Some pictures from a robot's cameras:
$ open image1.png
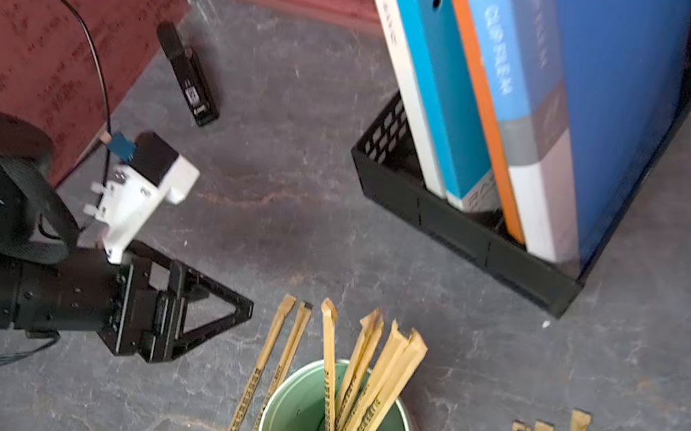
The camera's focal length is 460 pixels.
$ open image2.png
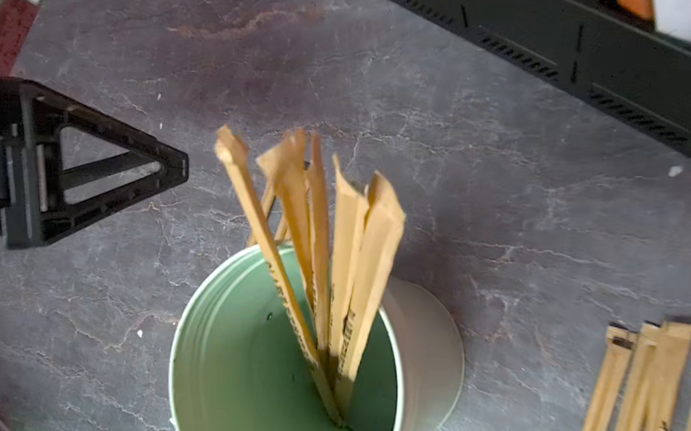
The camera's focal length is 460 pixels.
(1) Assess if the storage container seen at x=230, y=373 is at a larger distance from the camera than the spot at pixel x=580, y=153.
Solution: no
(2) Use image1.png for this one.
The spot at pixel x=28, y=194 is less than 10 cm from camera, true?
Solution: no
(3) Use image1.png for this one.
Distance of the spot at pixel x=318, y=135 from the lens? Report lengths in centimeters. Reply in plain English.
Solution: Around 61.5 cm.
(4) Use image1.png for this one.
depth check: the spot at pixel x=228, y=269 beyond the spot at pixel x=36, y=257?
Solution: yes
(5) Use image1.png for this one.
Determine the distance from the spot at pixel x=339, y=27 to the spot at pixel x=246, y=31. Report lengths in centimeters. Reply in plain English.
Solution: approx 14.9 cm
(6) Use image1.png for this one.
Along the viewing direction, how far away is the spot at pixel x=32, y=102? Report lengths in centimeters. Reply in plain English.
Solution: The depth is 66.6 cm.
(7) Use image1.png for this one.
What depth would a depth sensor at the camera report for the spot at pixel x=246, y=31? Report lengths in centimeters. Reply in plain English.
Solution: About 73.2 cm.
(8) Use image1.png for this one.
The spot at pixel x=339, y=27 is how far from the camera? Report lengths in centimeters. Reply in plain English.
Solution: 69.6 cm or so.
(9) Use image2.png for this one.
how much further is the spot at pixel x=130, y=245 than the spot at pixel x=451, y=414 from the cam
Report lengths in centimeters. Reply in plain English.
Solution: Close to 13.8 cm.
